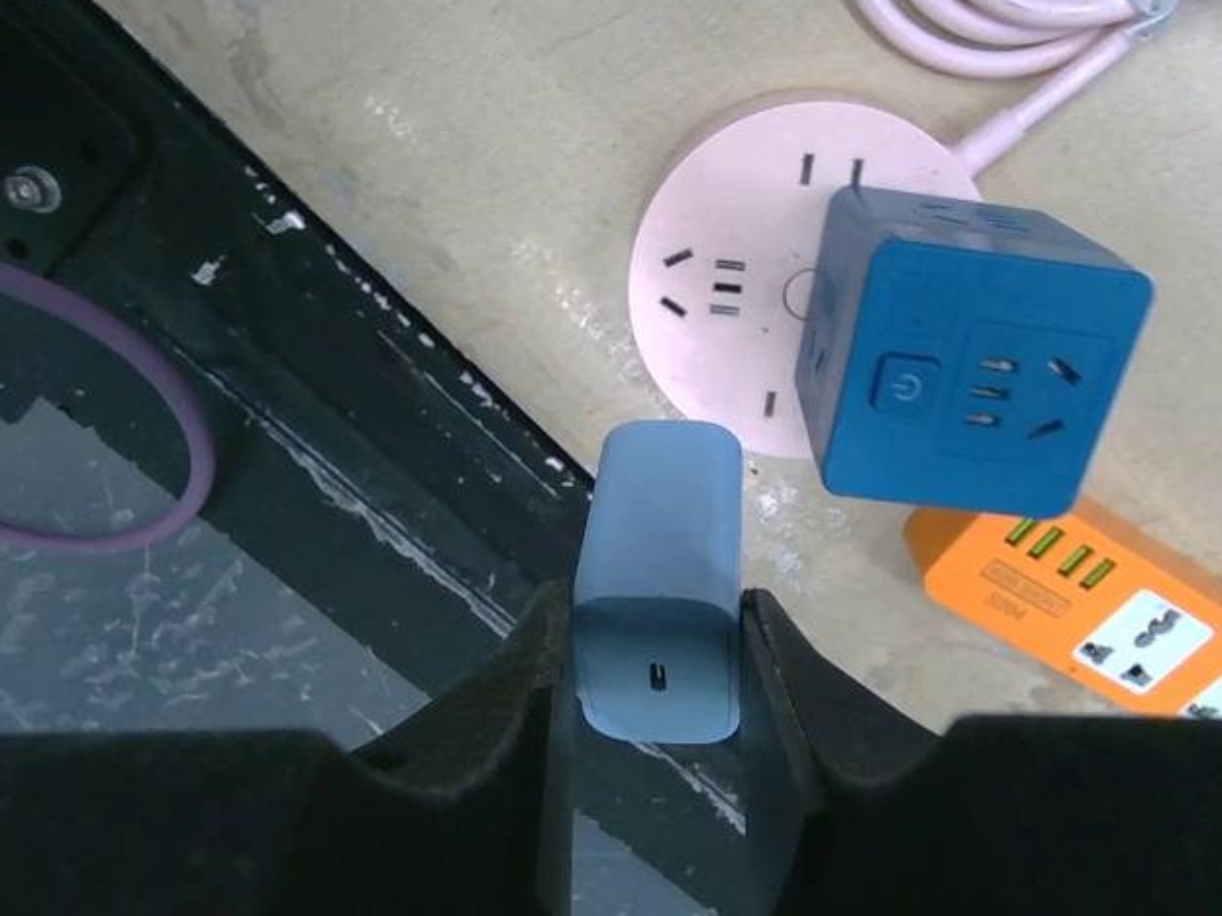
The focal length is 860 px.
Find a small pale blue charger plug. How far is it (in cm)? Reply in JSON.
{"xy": [660, 563], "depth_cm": 13.4}
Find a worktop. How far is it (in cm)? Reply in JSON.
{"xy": [473, 152], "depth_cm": 24.6}
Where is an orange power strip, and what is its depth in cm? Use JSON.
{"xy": [1142, 630], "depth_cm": 28.0}
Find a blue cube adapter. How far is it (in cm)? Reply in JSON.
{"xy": [966, 377], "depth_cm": 18.0}
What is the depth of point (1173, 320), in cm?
26.3
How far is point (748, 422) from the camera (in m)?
0.251
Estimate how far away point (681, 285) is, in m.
0.233
